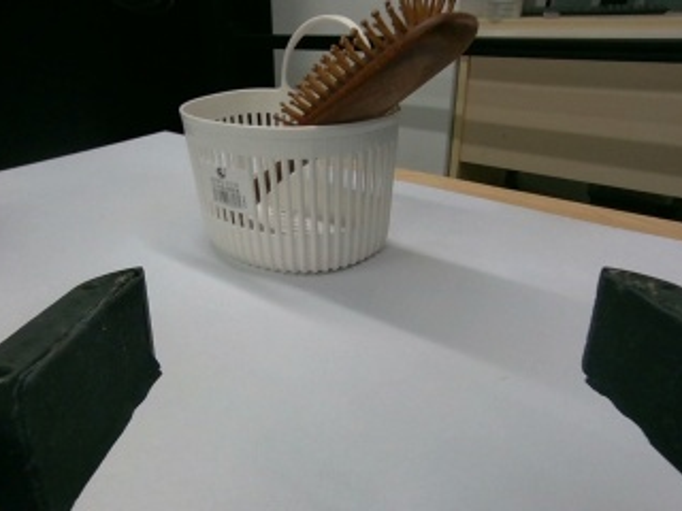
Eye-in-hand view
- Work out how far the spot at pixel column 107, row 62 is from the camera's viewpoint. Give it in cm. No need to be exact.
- Looks like 140 centimeters.
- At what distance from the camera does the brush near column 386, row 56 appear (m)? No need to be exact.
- Looks like 0.23 meters.
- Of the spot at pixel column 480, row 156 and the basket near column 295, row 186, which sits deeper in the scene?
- I'd go with the spot at pixel column 480, row 156.
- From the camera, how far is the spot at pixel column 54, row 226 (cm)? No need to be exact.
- 39 centimeters, roughly.
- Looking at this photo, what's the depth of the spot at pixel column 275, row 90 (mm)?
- Looks like 383 millimeters.
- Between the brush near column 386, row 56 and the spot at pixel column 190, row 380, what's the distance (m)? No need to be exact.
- They're about 0.19 meters apart.
